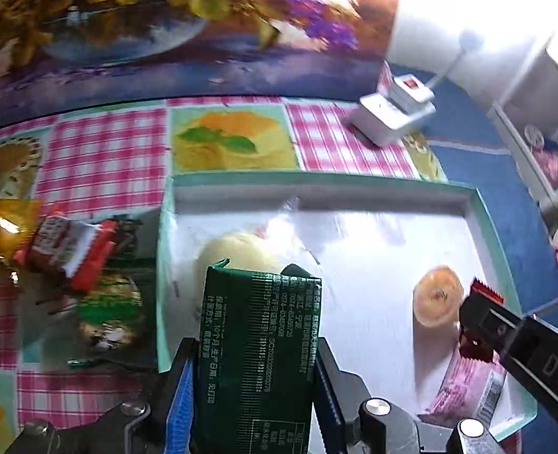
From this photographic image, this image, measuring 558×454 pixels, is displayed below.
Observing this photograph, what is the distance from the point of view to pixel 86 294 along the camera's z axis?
0.18 m

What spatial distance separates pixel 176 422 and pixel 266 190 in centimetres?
19.9

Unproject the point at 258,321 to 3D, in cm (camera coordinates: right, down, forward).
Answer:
(-0.6, 3.0, 10.1)

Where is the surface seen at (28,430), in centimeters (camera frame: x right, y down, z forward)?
(-6.2, 4.9, 5.0)

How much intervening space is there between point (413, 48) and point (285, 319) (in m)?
0.50

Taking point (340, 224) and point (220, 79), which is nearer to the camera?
point (340, 224)

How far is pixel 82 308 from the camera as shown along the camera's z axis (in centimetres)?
17.5

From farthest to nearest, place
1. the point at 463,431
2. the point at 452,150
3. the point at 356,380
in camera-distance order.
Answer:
the point at 452,150
the point at 356,380
the point at 463,431

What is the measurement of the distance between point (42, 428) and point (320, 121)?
33.5 cm

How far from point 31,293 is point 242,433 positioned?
7.87 inches

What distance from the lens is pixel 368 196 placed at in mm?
277

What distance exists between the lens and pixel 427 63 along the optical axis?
1.489 feet

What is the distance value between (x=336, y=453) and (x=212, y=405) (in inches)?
1.75

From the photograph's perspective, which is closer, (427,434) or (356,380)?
(427,434)

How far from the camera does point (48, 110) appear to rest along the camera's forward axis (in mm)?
273

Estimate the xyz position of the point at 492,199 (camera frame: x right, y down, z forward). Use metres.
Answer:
(0.260, -0.040, 0.333)

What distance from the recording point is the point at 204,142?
0.29m

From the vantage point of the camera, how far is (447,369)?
21.3cm

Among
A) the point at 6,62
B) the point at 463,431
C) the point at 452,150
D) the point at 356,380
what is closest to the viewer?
the point at 463,431

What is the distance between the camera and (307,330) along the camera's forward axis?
102 millimetres

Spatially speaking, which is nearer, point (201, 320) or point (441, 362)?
point (201, 320)

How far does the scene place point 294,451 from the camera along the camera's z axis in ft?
0.30

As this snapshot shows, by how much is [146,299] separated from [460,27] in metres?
0.58
